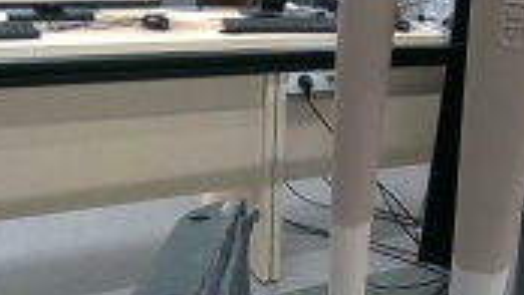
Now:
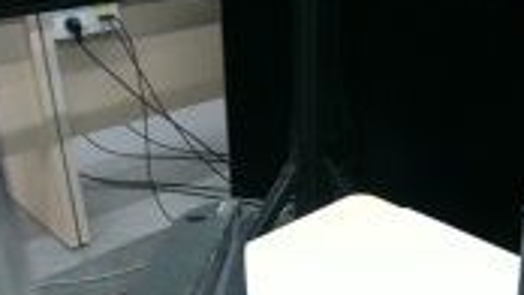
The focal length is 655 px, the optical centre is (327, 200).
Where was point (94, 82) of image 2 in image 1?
[313, 135]
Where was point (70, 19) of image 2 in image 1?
[303, 77]
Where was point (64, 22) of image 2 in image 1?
[298, 79]
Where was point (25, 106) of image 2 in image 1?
[250, 148]
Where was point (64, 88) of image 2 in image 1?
[286, 137]
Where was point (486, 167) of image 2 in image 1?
out of view
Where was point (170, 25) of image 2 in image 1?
[387, 91]
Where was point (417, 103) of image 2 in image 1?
out of view
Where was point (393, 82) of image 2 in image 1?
out of view
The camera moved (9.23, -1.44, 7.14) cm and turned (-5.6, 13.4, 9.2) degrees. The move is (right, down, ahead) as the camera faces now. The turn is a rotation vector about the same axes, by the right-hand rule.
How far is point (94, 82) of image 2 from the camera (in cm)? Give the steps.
Match in image 1: (313, 135)
Lens distortion: small
With the camera's turn undone = (313, 135) rotated by (5.6, -13.4, -9.2) degrees = (139, 82)
Shift in x = 139 - 94 = 45 px
Pixels from centre = 139 - 327 = -188 px
Depth = (focal length * move right - pixels from centre * move ahead) / shift = (655 * 9.23 - (-188) * 7.14) / 45 = (6045.65 - (-1342.32)) / 45 = 7387.97 / 45 = 164.2 cm
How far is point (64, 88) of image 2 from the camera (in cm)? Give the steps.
Match in image 1: (286, 137)
Lens distortion: small
With the camera's turn undone = (286, 137) rotated by (5.6, -13.4, -9.2) degrees = (110, 88)
Shift in x = 110 - 64 = 46 px
Pixels from centre = 110 - 327 = -217 px
Depth = (focal length * move right - pixels from centre * move ahead) / shift = (655 * 9.23 - (-217) * 7.14) / 46 = (6045.65 - (-1549.38)) / 46 = 7595.03 / 46 = 165.1 cm
